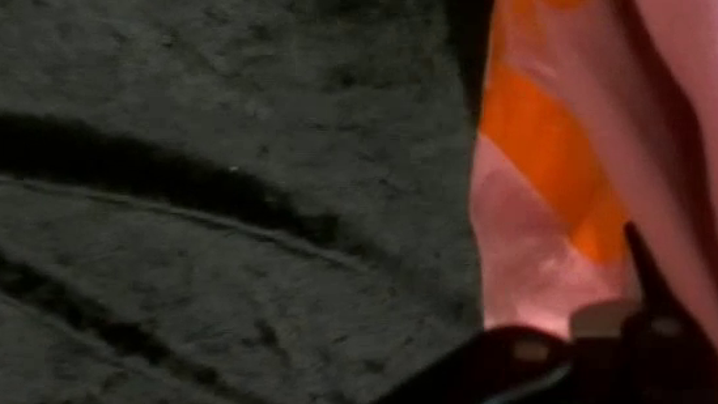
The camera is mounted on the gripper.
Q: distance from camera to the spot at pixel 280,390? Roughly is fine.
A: 48 centimeters.
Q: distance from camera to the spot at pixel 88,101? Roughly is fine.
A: 38 centimeters.
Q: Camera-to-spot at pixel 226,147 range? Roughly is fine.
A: 40 centimeters.
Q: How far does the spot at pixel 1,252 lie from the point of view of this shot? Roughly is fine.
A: 42 centimeters.
